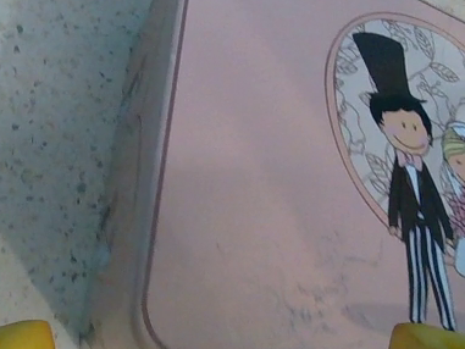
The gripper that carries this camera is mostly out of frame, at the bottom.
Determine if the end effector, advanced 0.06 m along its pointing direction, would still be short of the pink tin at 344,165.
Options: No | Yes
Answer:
Yes
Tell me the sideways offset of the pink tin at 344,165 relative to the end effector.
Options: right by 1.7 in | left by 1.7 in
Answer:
right by 1.7 in
